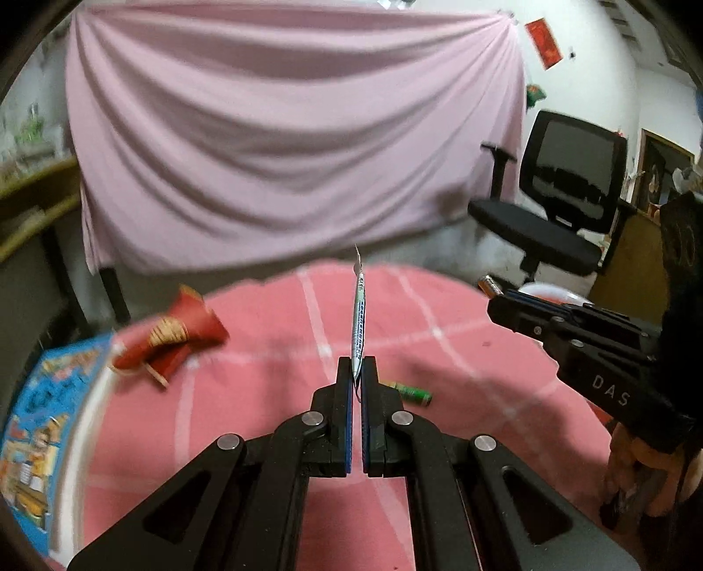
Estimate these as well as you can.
Of the two, the spot at pixel (468, 151) and the spot at pixel (477, 331), the farther is the spot at pixel (468, 151).
The Euclidean distance from the spot at pixel (169, 365) to the spot at pixel (477, 331) measures 0.255 m.
The estimated distance from the spot at pixel (468, 151) to the spot at pixel (442, 224) is 0.371 m.
Between the spot at pixel (483, 393) and the spot at pixel (442, 224), the lens is nearest to the spot at pixel (483, 393).
Of the spot at pixel (515, 363) and the spot at pixel (169, 365), the one sitting further away is the spot at pixel (515, 363).
As the crow flies, the spot at pixel (483, 393) to the spot at pixel (515, 363) is 0.056 m.
From the lens, the spot at pixel (346, 148) is about 0.807 m away.
